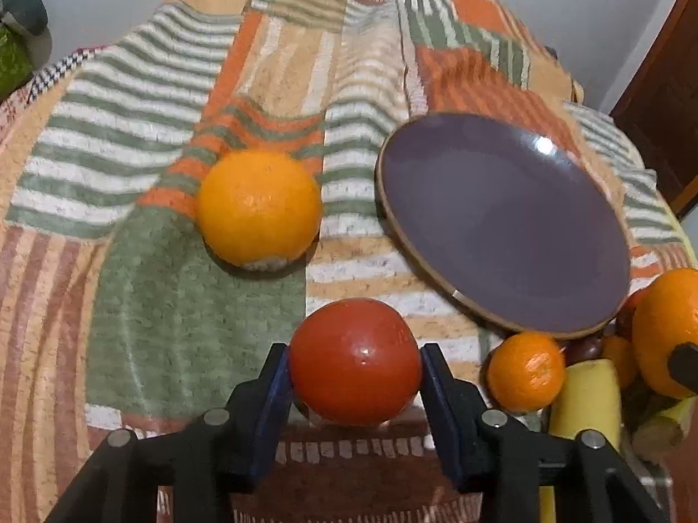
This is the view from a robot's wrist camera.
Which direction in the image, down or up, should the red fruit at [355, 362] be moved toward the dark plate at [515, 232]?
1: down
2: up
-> 2
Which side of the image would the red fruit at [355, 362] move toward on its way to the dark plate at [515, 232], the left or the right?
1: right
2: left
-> 1
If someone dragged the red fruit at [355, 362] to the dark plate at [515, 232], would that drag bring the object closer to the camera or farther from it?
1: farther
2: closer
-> 1
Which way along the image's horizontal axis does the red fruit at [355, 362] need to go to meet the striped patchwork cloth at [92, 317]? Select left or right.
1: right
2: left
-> 2
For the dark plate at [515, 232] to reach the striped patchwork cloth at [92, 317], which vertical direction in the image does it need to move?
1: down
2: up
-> 1
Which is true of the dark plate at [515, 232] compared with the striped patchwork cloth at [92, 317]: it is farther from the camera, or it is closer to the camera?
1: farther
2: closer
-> 1
